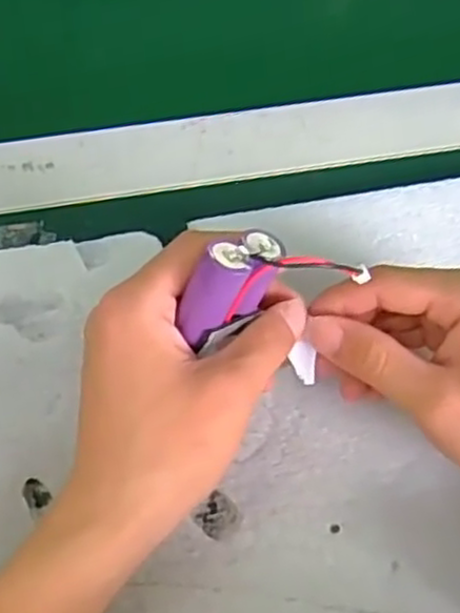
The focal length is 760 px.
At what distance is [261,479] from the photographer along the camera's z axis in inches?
13.23

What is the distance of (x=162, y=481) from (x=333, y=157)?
0.220 metres

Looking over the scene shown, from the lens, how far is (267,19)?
0.638 meters

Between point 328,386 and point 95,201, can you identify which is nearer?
point 328,386

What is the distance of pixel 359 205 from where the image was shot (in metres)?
0.386

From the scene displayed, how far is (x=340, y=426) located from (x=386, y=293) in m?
0.073

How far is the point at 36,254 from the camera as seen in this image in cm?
35.8

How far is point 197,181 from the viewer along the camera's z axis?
0.399 metres

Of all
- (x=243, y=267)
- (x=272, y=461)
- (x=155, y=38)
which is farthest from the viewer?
(x=155, y=38)

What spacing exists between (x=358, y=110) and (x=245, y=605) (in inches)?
9.89

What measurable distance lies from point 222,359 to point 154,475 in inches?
1.89

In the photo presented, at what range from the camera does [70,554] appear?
0.257m

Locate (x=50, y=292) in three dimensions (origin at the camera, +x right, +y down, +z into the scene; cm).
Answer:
(-8.5, -0.7, 35.1)

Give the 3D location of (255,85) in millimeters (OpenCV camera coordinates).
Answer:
(21, -192, 658)

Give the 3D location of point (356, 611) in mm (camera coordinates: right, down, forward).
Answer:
(50, 123, 322)

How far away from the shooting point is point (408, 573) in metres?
0.330

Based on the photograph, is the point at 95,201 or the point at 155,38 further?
the point at 155,38

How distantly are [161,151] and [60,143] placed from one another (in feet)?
0.175

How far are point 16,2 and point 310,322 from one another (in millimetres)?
479

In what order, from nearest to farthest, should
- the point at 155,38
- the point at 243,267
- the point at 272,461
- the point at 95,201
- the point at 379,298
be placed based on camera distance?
the point at 243,267, the point at 379,298, the point at 272,461, the point at 95,201, the point at 155,38

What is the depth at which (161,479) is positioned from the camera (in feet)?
0.861

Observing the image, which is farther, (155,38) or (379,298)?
(155,38)

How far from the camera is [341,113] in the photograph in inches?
16.13
